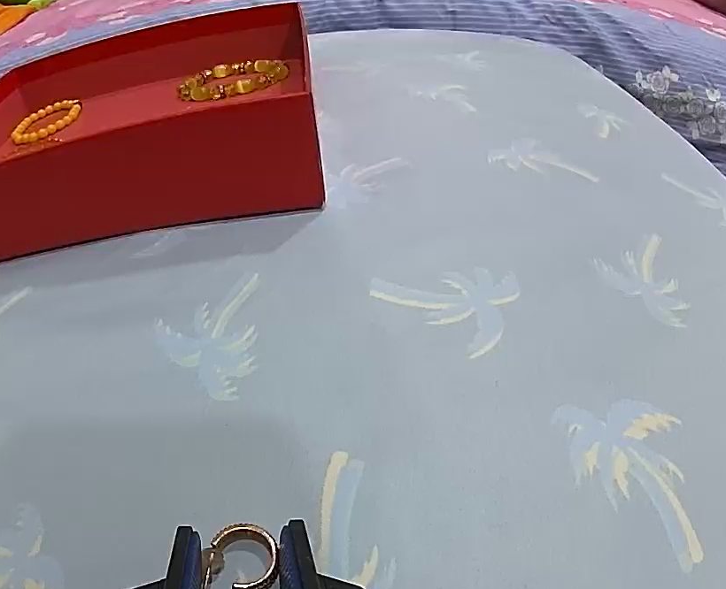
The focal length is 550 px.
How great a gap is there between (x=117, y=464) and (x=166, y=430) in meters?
0.017

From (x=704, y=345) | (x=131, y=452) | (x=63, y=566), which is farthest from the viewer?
(x=704, y=345)

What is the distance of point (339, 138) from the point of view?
280mm

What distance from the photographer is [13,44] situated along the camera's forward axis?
54.1 centimetres

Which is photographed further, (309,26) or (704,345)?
(309,26)

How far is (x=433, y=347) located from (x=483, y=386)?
21mm

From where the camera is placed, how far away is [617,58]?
49.1 centimetres

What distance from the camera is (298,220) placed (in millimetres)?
221

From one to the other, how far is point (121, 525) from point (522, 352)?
12.6 cm

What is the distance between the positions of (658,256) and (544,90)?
180 mm

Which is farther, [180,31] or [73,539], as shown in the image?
[180,31]

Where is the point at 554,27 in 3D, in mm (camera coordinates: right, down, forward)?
(206, -277, 492)

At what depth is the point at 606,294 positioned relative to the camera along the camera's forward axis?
18.4 cm

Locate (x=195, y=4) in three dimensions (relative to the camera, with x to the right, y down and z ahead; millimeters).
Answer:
(-155, -317, 509)

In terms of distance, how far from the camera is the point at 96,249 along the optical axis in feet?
0.711

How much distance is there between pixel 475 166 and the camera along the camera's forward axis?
0.823 feet

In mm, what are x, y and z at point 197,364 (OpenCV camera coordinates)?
(-51, 21, 164)

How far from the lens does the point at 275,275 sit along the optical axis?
0.641 ft

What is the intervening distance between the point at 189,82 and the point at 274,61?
0.070 metres

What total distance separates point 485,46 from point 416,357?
35.3 cm

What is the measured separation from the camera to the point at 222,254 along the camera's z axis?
207 millimetres

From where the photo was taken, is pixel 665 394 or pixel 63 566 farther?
pixel 665 394

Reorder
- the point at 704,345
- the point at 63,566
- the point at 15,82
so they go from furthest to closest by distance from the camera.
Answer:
the point at 15,82, the point at 704,345, the point at 63,566
